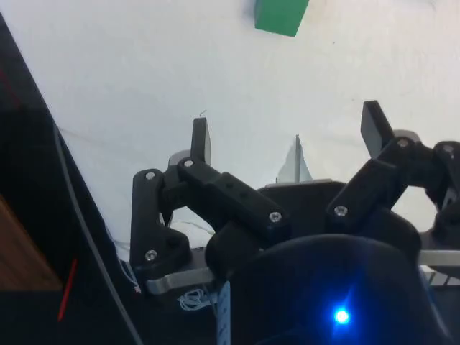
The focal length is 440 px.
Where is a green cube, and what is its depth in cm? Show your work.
Pixel: (277, 16)
Edge pixels: (255, 18), (302, 18)
Apparent size = 302 - 255 = 47 px
Real size ≈ 5.3 cm
Distance = focal length * real size / apparent size = 440 * 5.3 / 47 = 49.6 cm
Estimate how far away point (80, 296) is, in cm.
117.5
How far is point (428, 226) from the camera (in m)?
0.876
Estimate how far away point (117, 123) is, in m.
0.688
